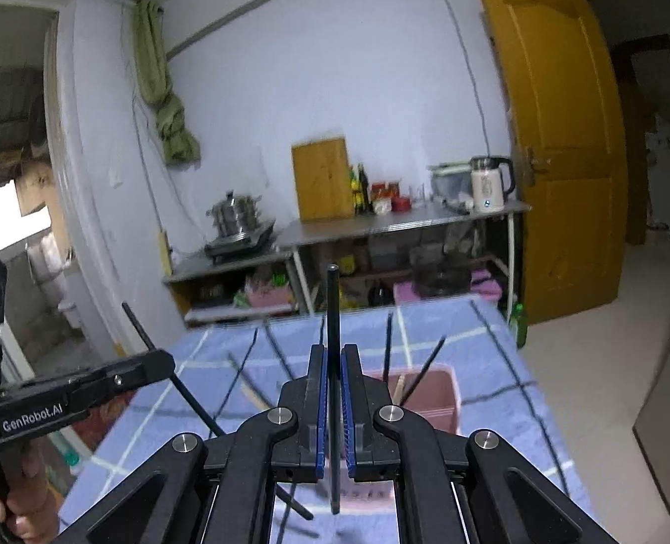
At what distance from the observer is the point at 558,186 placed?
1179 millimetres

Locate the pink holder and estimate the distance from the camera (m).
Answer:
[434,394], 0.296 m

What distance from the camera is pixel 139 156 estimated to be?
1.30 meters

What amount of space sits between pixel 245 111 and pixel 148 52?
74.1cm

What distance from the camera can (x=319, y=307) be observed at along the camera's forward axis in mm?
1594

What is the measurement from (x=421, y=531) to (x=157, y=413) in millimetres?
602

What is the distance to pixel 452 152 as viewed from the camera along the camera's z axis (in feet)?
4.99

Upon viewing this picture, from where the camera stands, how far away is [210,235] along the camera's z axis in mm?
1816

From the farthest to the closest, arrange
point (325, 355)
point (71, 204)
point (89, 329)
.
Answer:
point (89, 329) → point (71, 204) → point (325, 355)

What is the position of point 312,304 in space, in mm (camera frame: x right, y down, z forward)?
(-111, 157, 1485)

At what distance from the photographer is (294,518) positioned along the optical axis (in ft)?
0.89

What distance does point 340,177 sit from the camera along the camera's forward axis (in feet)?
5.18

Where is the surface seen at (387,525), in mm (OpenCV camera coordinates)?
(59, 273, 243)

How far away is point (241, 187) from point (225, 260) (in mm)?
531

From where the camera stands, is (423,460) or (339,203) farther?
(339,203)

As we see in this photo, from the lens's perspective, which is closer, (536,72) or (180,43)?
(536,72)

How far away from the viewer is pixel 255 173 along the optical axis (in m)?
1.68

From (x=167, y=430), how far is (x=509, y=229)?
1418mm
